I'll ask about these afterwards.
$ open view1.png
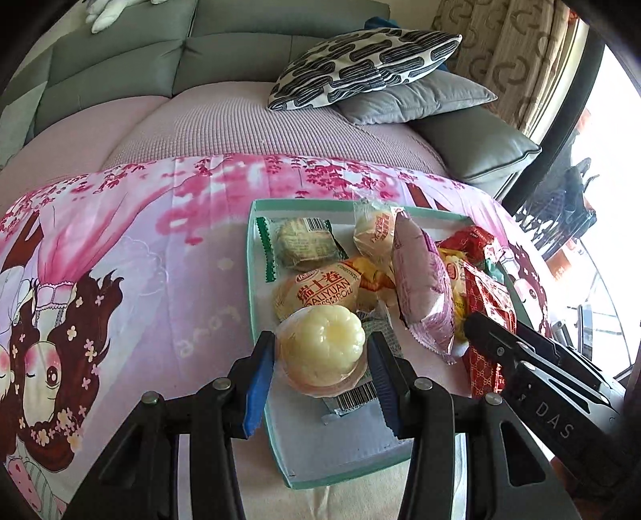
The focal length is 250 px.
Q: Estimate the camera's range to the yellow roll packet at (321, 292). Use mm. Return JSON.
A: {"estimate_mm": 156}
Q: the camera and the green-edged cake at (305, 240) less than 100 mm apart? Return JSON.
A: {"estimate": false}
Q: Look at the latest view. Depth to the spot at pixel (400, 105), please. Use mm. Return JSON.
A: {"estimate_mm": 419}
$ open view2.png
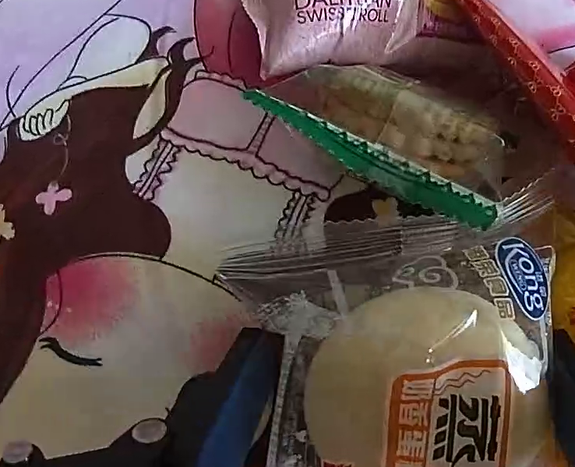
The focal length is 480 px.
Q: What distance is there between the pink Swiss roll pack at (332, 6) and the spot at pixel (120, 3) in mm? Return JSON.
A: {"estimate_mm": 77}
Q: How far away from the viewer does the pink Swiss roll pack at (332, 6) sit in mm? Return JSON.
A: {"estimate_mm": 135}
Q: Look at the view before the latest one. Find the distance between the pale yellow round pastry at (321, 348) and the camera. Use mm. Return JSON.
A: {"estimate_mm": 90}
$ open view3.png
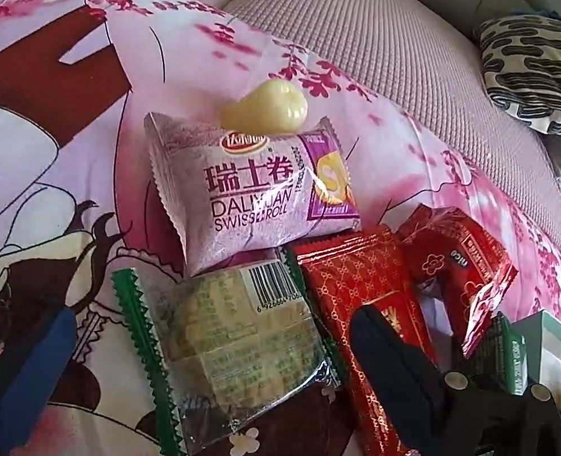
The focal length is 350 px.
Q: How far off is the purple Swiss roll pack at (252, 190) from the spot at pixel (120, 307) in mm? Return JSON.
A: {"estimate_mm": 63}
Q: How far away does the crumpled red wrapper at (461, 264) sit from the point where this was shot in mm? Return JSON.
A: {"estimate_mm": 152}
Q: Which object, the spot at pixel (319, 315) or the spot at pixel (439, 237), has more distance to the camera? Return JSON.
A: {"estimate": "spot at pixel (439, 237)"}
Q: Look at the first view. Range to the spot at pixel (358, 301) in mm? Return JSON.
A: {"estimate_mm": 175}
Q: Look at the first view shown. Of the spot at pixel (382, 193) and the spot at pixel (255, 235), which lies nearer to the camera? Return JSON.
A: {"estimate": "spot at pixel (255, 235)"}
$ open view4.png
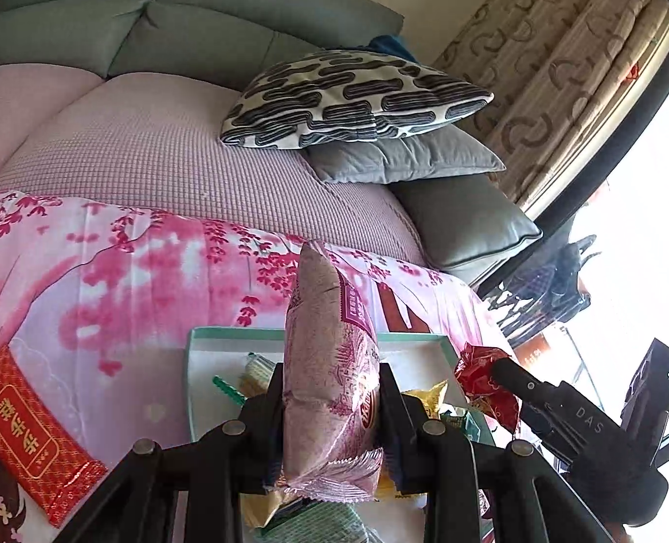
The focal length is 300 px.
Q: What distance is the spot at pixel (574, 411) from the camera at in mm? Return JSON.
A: {"estimate_mm": 117}
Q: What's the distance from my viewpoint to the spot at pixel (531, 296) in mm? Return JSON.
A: {"estimate_mm": 1162}
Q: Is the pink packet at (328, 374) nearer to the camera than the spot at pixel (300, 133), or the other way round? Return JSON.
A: {"estimate": "pink packet at (328, 374)"}
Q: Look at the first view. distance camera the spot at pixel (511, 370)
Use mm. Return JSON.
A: {"estimate_mm": 91}
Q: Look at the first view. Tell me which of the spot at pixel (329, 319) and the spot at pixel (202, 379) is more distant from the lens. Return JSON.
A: {"estimate": "spot at pixel (202, 379)"}
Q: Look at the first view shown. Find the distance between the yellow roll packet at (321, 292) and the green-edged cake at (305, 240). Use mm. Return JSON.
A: {"estimate_mm": 64}
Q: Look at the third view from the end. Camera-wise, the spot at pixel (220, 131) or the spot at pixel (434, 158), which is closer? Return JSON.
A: {"estimate": "spot at pixel (434, 158)"}
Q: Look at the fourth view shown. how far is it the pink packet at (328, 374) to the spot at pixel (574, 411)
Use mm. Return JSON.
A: {"estimate_mm": 151}
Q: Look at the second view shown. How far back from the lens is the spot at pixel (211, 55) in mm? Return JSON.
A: {"estimate_mm": 151}
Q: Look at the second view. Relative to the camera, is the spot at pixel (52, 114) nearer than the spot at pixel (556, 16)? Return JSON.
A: {"estimate": true}
